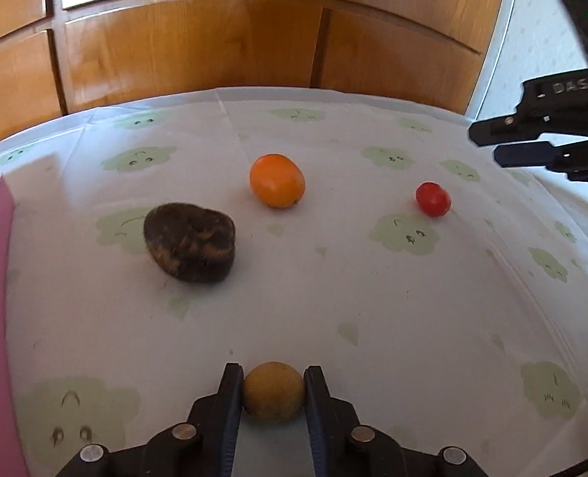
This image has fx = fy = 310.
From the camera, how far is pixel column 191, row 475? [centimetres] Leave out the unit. 5.3
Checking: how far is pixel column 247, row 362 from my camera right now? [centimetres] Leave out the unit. 12.3
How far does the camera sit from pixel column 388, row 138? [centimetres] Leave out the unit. 34.1
